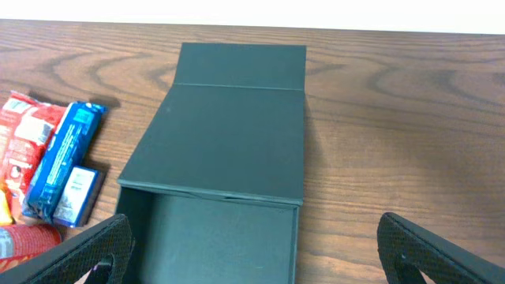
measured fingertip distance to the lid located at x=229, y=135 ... 24 cm
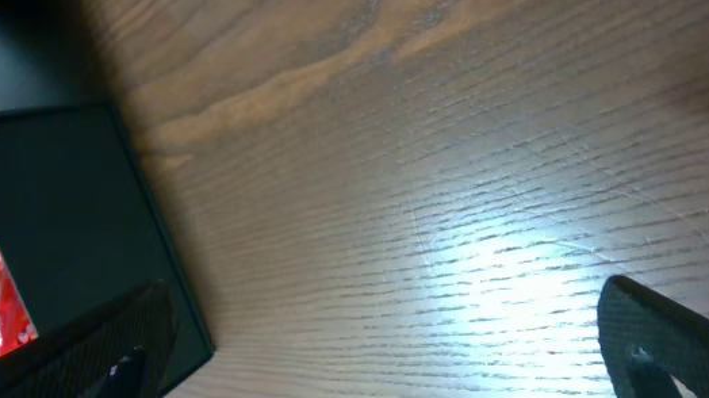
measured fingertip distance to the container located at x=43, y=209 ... 23 cm
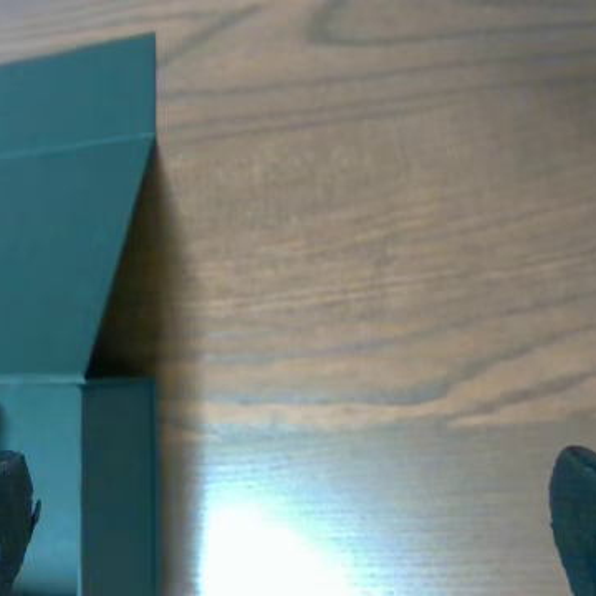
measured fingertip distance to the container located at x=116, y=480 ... 24 cm
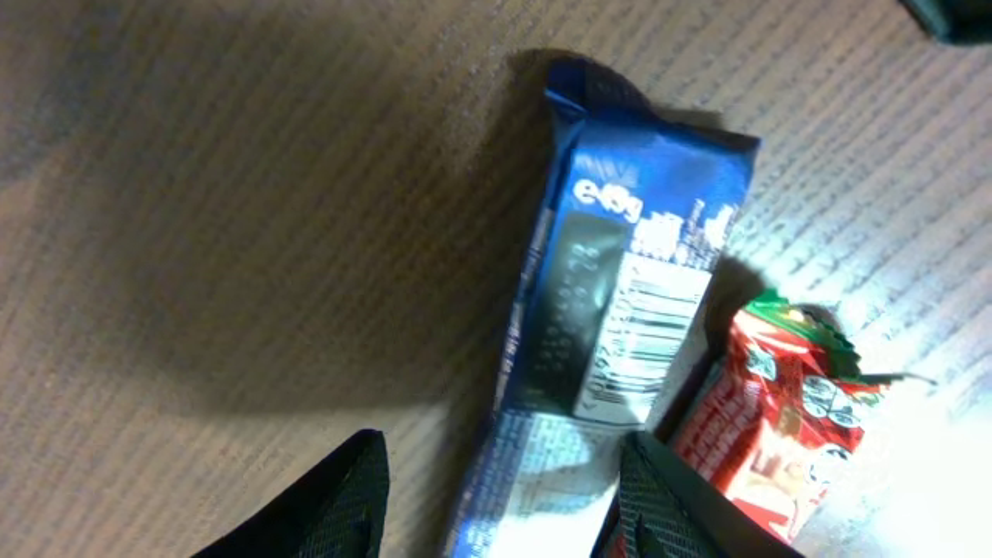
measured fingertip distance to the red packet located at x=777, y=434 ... 5 cm
